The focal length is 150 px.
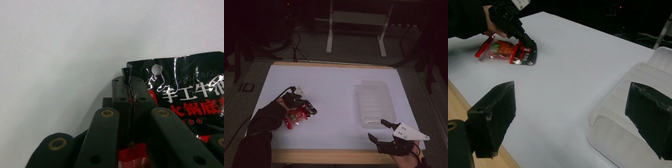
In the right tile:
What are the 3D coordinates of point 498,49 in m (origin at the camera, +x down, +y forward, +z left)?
(-0.095, 0.410, 0.168)

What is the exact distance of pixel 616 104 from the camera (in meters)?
0.23

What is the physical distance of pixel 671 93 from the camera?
0.25 metres

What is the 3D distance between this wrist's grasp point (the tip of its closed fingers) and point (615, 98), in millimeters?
149

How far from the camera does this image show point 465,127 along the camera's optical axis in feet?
0.20

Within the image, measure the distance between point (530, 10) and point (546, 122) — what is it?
4.325 ft

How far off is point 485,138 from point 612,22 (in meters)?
2.12

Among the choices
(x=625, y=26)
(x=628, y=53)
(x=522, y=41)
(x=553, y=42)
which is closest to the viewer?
(x=522, y=41)

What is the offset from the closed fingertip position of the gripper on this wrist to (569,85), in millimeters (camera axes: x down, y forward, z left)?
(-5, 233, -16)

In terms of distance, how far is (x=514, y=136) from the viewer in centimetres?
24.8

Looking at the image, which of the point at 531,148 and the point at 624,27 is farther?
the point at 624,27

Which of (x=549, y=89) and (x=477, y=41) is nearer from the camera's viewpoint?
(x=549, y=89)

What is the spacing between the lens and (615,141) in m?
0.18

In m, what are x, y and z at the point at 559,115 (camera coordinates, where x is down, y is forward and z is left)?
(0.058, 0.284, 0.002)

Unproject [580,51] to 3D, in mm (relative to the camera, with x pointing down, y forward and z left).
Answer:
(-98, 461, -60)

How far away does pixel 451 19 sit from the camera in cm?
33.4

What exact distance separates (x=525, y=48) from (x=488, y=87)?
15.6 centimetres

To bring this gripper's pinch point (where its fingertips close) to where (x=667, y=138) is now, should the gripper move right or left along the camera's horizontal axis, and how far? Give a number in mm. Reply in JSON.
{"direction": "right", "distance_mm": 42}

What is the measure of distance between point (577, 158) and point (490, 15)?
1.180 feet

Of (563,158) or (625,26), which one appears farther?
(625,26)

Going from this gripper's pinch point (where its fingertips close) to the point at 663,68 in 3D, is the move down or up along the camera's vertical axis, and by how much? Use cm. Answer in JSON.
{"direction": "up", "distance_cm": 3.9}

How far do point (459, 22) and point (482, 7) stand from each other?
0.07 meters

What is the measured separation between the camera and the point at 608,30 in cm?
194.5

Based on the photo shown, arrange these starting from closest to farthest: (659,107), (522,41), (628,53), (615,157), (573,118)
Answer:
(659,107)
(615,157)
(573,118)
(522,41)
(628,53)

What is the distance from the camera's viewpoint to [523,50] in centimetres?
42.5

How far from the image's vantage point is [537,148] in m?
0.23

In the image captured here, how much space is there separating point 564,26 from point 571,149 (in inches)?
19.56
